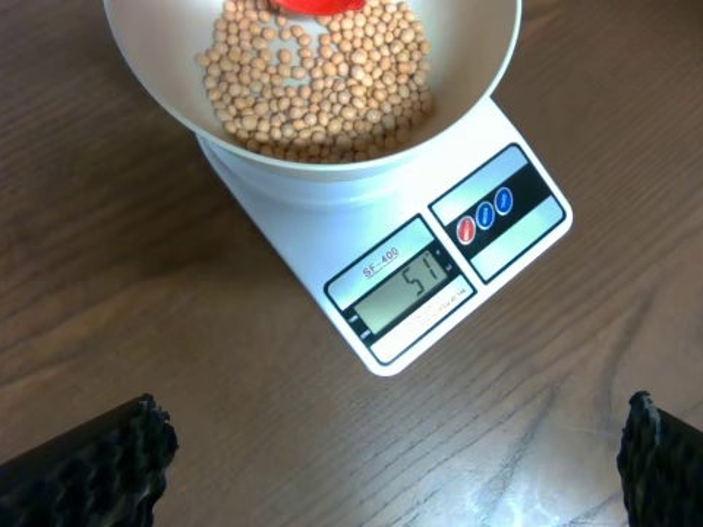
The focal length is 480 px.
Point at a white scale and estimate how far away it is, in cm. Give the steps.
Pixel: (404, 243)
Opposite edges: (287, 264), (496, 104)
Size in pixels = √((496 − 287)² + (264 − 104)²) = 263 px
Real size ≈ 15.2 cm
Depth = focal length × real size ÷ size in pixels = 480 × 15.2 ÷ 263 = 27.7 cm
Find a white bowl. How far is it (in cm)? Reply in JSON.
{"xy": [164, 28], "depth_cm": 21.1}
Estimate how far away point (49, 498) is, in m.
0.066
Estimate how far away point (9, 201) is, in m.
0.255
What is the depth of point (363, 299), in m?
0.254
